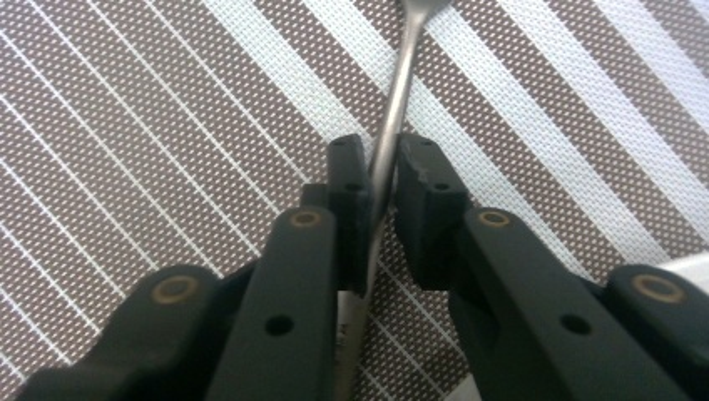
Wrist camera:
the surface at x=52, y=269 further than 0.19 m from cam
Answer in JSON.
=> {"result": false}
the surface at x=189, y=323 further than 0.023 m from cam
Answer in JSON.
=> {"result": true}
the surface at x=678, y=167 further than 0.17 m from cam
Answer in JSON.
=> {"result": false}
the surface at x=102, y=294 further than 0.05 m from cam
Answer in JSON.
=> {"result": true}
the surface at x=433, y=134 further than 0.08 m from cam
Answer in JSON.
=> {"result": true}
